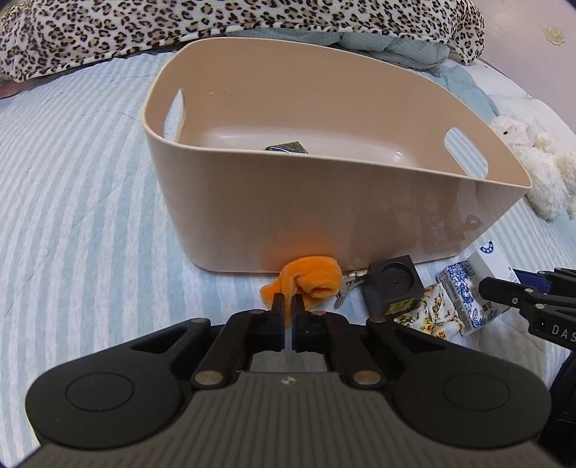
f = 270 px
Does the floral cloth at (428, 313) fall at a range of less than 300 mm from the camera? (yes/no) Yes
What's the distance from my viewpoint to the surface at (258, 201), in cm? 12.1 cm
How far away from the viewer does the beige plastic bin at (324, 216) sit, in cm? 13.6 cm
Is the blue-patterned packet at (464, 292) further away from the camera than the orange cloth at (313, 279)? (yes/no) Yes
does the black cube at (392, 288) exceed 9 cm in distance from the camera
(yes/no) Yes
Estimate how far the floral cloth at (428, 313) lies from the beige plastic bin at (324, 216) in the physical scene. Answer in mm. 112 mm
